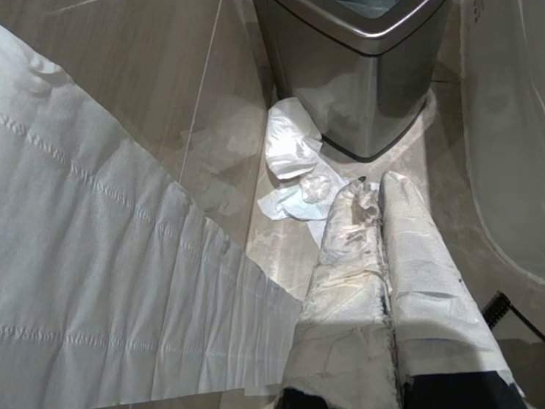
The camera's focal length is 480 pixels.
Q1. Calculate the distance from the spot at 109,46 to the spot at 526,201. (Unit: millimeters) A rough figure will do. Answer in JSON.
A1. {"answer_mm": 508}

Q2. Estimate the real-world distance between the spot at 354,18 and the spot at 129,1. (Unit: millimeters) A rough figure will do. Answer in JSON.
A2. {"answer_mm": 235}

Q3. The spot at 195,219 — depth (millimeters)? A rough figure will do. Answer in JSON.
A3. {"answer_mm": 263}

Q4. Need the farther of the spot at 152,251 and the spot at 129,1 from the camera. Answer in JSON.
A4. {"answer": "spot at 129,1"}

